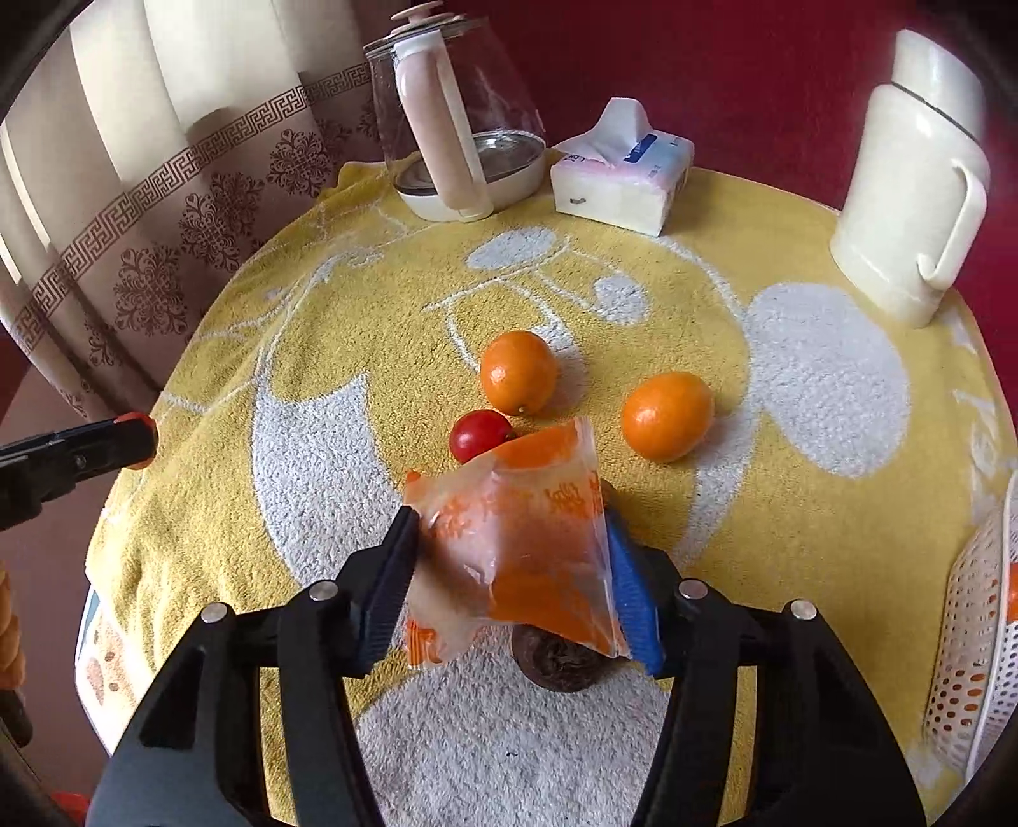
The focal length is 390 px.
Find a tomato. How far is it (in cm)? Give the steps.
Position in the image: (478, 432)
Endpoints: (450, 446), (505, 418)
Apparent size = √((505 - 450)² + (446 - 418)²) = 62 px
Real size ≈ 2.8 cm
Depth = focal length · real size / apparent size = 390 · 2.8 / 62 = 17.6 cm
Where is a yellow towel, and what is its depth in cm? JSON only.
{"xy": [818, 518], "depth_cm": 13.7}
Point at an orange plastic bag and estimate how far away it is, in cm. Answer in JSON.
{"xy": [514, 535], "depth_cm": 9.8}
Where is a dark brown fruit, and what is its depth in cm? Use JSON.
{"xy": [553, 661], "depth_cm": 11.7}
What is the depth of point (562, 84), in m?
0.58
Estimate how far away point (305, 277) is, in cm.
29.8
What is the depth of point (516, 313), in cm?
23.0
